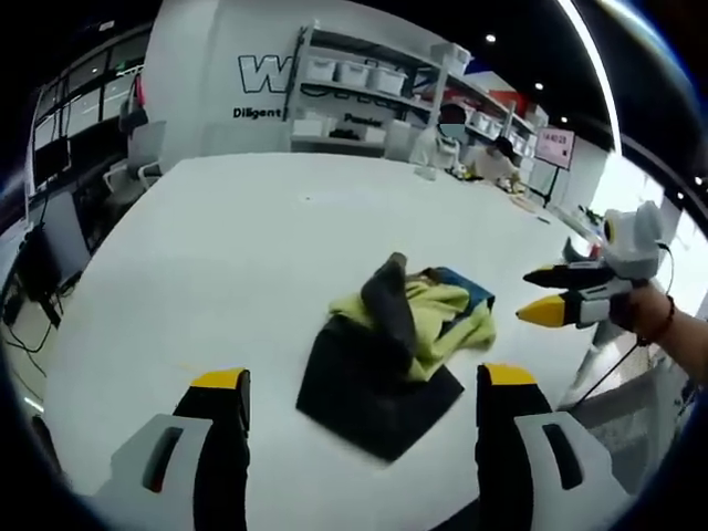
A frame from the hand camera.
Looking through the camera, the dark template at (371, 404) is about seven inches away.
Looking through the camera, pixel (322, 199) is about twenty-one inches away.
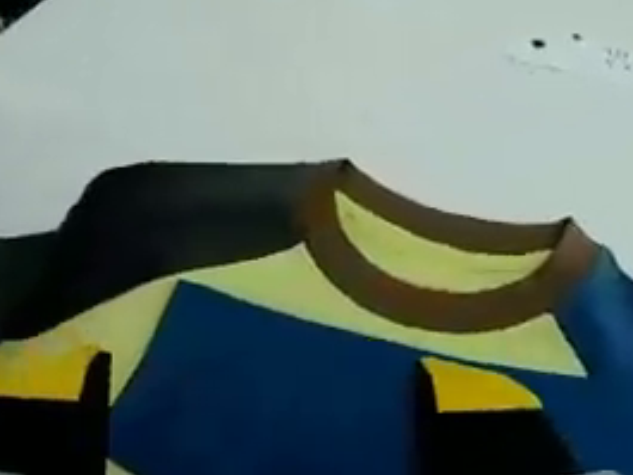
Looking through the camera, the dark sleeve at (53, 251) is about nine inches away.
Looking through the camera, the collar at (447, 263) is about nine inches away.
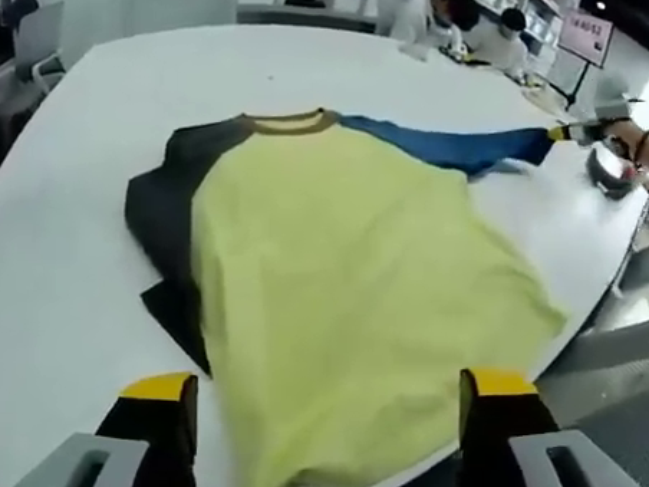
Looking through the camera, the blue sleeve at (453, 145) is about seventeen inches away.
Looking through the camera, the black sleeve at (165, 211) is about nine inches away.
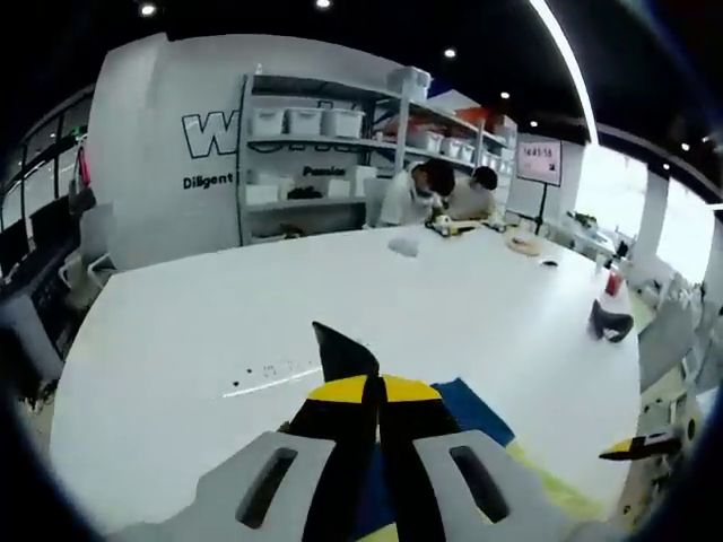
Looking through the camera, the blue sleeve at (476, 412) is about eleven inches away.
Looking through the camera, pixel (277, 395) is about eleven inches away.
